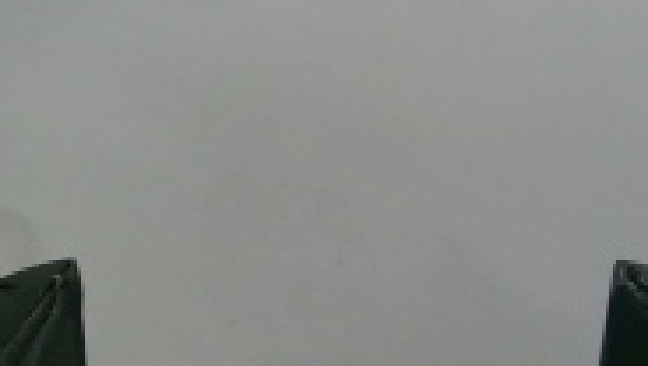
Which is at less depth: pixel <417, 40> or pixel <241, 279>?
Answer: Pixel <241, 279>
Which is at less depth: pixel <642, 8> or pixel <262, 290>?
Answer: Pixel <262, 290>
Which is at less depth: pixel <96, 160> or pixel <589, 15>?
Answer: Pixel <96, 160>
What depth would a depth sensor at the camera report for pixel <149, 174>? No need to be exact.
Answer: About 19 centimetres
